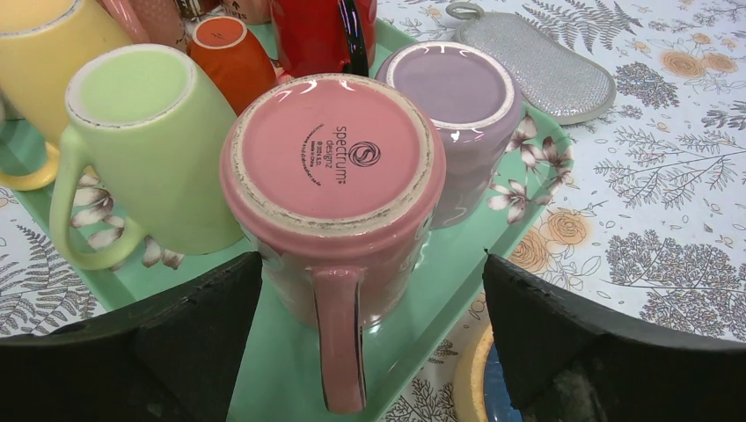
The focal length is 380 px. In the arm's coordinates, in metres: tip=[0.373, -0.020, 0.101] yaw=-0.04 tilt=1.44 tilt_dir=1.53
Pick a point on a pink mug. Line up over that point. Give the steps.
Pink mug: pixel (332, 202)
Where the gripper would land: (369, 262)
Gap right in the image ≈ -0.012 m
Gap up in the image ≈ 0.003 m
Image right, in the arm's axes = (cos(yaw), sin(yaw)) = (cos(-0.04), sin(-0.04)) = (0.999, -0.040)
Image up, in the arm's axes = (-sin(yaw), cos(yaw)) = (0.040, 0.999)
Move = gap right × image right + gap up × image up = -0.012 × (0.999, -0.040) + 0.003 × (0.040, 0.999) = (-0.012, 0.003) m
Target = tip + move = (0.373, -0.020) + (-0.012, 0.003) = (0.361, -0.017) m
Length of the move = √((-0.012)² + 0.003²) = 0.012 m
Lined up to begin with (within 0.02 m)? 0.012 < 0.02, so yes
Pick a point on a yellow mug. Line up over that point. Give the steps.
Yellow mug: pixel (58, 32)
Where the gripper would land: (369, 262)
Gap right in the image ≈ -0.161 m
Gap up in the image ≈ 0.117 m
Image right, in the arm's axes = (cos(yaw), sin(yaw)) = (cos(-0.04), sin(-0.04)) = (0.999, -0.040)
Image up, in the arm's axes = (-sin(yaw), cos(yaw)) = (0.040, 0.999)
Move = gap right × image right + gap up × image up = -0.161 × (0.999, -0.040) + 0.117 × (0.040, 0.999) = (-0.156, 0.123) m
Target = tip + move = (0.373, -0.020) + (-0.156, 0.123) = (0.217, 0.103) m
Length of the move = √((-0.156)² + 0.123²) = 0.199 m
Lined up to begin with (within 0.02 m)? 0.199 ≥ 0.02, so no
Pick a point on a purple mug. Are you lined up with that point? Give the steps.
Purple mug: pixel (459, 85)
Where the gripper would land: (369, 262)
Gap right in the image ≈ 0.049 m
Gap up in the image ≈ 0.107 m
Image right, in the arm's axes = (cos(yaw), sin(yaw)) = (cos(-0.04), sin(-0.04)) = (0.999, -0.040)
Image up, in the arm's axes = (-sin(yaw), cos(yaw)) = (0.040, 0.999)
Move = gap right × image right + gap up × image up = 0.049 × (0.999, -0.040) + 0.107 × (0.040, 0.999) = (0.053, 0.105) m
Target = tip + move = (0.373, -0.020) + (0.053, 0.105) = (0.426, 0.085) m
Length of the move = √(0.053² + 0.105²) = 0.118 m
Lined up (within 0.02 m)? 0.118 ≥ 0.02, so no
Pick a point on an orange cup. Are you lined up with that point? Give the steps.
Orange cup: pixel (226, 52)
Where the gripper would land: (369, 262)
Gap right in the image ≈ -0.100 m
Gap up in the image ≈ 0.171 m
Image right, in the arm's axes = (cos(yaw), sin(yaw)) = (cos(-0.04), sin(-0.04)) = (0.999, -0.040)
Image up, in the arm's axes = (-sin(yaw), cos(yaw)) = (0.040, 0.999)
Move = gap right × image right + gap up × image up = -0.100 × (0.999, -0.040) + 0.171 × (0.040, 0.999) = (-0.093, 0.175) m
Target = tip + move = (0.373, -0.020) + (-0.093, 0.175) = (0.280, 0.155) m
Length of the move = √((-0.093)² + 0.175²) = 0.198 m
Lined up (within 0.02 m)? 0.198 ≥ 0.02, so no
